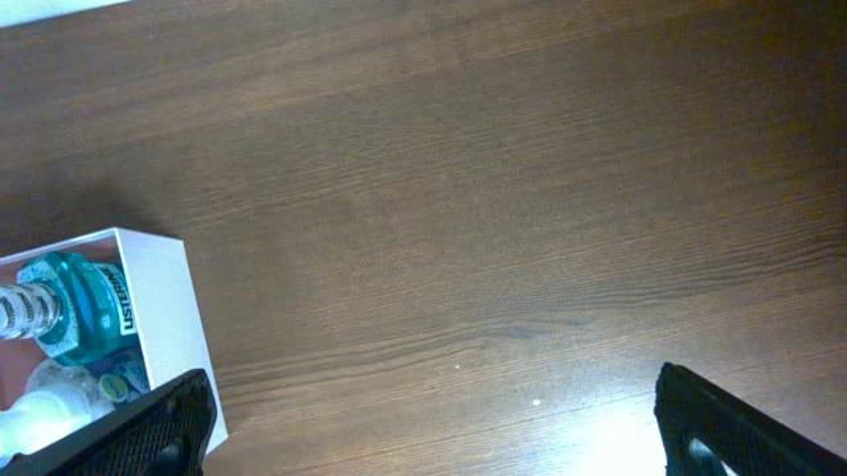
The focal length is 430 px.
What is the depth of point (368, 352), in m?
0.398
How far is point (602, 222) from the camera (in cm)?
41.4
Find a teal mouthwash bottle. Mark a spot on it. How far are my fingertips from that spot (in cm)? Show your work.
Where the fingertips would meet: at (418, 393), depth: about 9.5 cm
Teal mouthwash bottle: at (66, 306), depth: about 27.8 cm
Ahead = object depth - fingertip depth = 27.8 - 9.5 = 18.3 cm
Right of the fingertips: about -23.0 cm
Down from the fingertips: about 1.1 cm
Total distance = sqrt(ahead^2 + right^2 + down^2) = sqrt(18.3^2 + (-23.0)^2 + 1.1^2) = 29.4 cm
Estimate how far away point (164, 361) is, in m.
0.326
